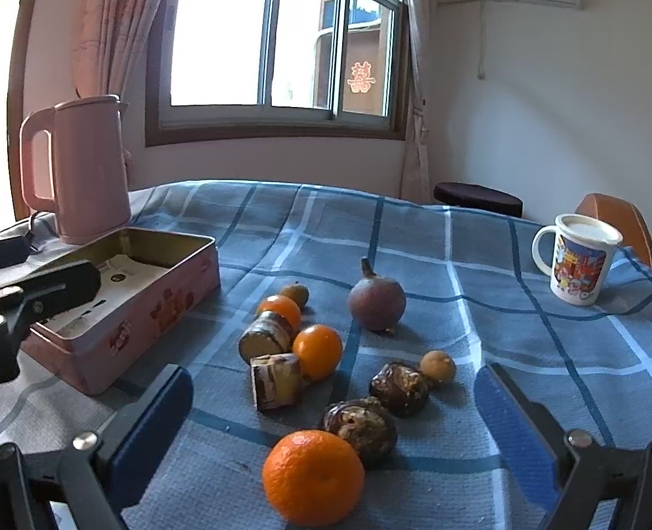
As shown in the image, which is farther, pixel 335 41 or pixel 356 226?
pixel 335 41

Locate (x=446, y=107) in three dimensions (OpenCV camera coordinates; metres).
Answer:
(0.945, -1.248, 2.353)

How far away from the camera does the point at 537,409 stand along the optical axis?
0.244ft

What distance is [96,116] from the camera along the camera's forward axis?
0.386 meters

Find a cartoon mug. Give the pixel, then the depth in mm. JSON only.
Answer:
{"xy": [579, 259], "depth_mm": 321}

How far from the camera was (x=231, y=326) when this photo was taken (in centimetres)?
27.8

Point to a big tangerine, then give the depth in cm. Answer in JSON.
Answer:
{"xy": [312, 477], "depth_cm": 12.0}

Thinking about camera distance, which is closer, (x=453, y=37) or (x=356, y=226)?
(x=356, y=226)

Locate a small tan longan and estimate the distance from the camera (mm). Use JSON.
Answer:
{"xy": [437, 366], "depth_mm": 217}

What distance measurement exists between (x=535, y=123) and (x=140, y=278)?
2534 mm

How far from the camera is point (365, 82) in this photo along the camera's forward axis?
209.0 cm

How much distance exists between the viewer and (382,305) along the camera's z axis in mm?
271

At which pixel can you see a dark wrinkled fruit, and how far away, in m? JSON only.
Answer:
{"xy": [361, 427], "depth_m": 0.160}

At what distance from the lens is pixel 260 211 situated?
1.643ft

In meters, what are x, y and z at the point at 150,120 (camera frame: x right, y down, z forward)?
(-0.660, -0.543, 1.070)

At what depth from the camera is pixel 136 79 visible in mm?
953

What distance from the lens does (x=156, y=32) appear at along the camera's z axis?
92.6 cm

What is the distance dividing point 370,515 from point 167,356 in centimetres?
18.1

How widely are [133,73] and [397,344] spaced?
3.855 ft

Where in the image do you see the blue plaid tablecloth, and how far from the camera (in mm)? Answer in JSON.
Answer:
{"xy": [536, 334], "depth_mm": 283}

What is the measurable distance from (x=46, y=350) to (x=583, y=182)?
2.639m

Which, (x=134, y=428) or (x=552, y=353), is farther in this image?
(x=552, y=353)

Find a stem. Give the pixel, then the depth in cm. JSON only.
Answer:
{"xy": [367, 267], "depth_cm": 28.9}
